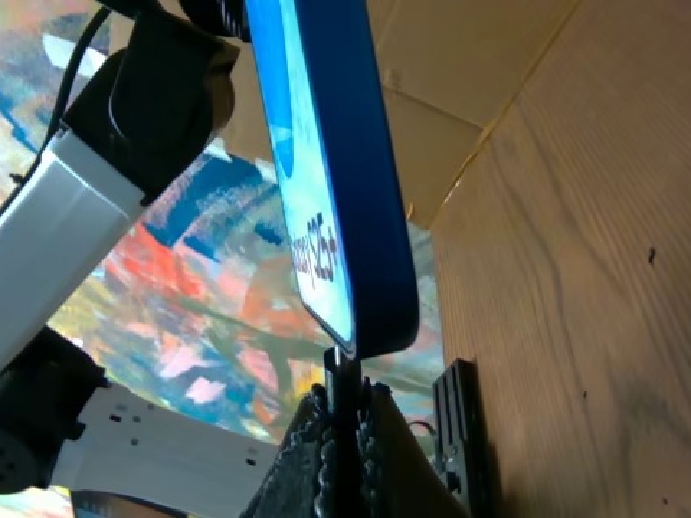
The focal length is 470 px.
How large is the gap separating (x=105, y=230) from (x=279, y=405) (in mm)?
1164

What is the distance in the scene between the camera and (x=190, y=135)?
0.728ft

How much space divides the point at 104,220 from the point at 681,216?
39.0cm

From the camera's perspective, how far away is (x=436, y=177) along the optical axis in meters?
0.812

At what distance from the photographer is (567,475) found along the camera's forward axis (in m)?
0.365

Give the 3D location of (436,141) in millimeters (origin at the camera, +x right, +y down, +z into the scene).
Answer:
(150, -193, 772)

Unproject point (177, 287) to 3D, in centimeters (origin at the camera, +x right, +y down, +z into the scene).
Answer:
(-38.4, 6.4, 106.0)

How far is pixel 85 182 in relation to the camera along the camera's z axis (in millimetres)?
227

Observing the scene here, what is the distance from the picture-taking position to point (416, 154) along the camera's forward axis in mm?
791

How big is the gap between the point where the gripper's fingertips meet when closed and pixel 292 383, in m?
1.205

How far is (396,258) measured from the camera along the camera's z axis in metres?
0.061

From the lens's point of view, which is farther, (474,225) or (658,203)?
(474,225)

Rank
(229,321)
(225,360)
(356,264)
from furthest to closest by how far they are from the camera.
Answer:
(225,360) > (229,321) > (356,264)

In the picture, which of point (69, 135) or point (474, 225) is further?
point (474, 225)

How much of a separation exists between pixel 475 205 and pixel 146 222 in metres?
0.650

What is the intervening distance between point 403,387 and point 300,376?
10.67 inches

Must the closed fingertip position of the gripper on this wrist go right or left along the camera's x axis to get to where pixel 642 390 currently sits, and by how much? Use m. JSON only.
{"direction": "right", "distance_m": 0.209}

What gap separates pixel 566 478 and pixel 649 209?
0.731 feet

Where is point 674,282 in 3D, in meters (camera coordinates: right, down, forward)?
(0.233, 0.017, 0.335)

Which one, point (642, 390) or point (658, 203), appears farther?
point (658, 203)

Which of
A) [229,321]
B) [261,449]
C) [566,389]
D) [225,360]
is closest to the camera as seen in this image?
[261,449]

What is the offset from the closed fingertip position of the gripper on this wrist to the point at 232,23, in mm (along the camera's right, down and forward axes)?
(-52, -148, 127)

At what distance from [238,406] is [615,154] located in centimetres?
118.5

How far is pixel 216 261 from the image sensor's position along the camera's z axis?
1.001 m

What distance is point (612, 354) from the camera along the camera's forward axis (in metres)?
0.365

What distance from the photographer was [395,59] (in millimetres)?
697

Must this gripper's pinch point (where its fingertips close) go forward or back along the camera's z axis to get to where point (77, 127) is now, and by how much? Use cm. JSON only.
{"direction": "forward", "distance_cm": 12.5}
